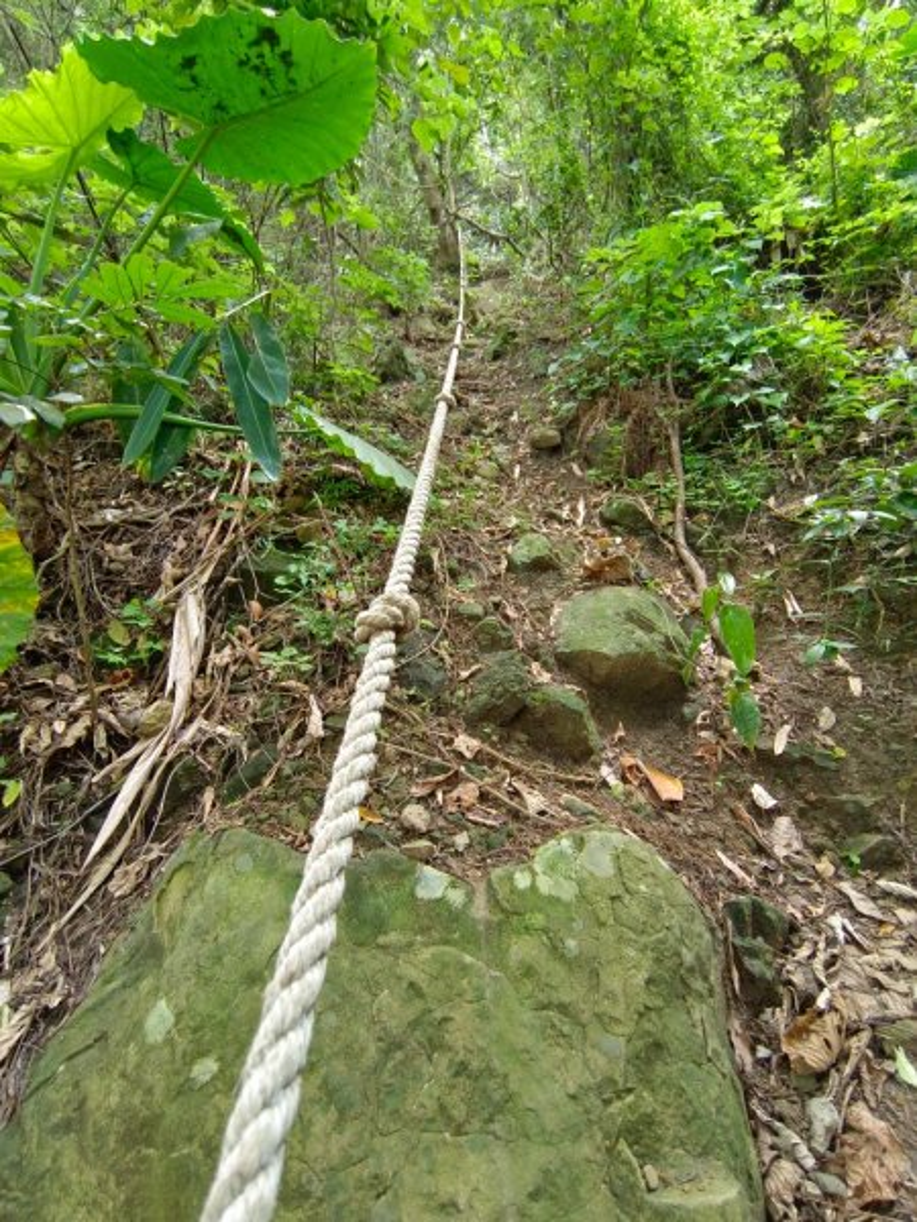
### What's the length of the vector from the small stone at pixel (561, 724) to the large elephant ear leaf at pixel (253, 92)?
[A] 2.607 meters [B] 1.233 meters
[B]

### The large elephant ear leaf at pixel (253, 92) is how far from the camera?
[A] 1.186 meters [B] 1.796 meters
[A]

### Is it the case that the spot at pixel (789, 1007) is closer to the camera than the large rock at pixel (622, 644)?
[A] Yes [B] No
[A]

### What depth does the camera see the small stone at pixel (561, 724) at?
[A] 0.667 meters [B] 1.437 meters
[B]

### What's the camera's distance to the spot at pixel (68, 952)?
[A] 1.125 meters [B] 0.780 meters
[A]

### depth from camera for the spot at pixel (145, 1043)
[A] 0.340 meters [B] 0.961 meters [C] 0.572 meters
[B]

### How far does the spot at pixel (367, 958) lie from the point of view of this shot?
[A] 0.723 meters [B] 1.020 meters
[B]

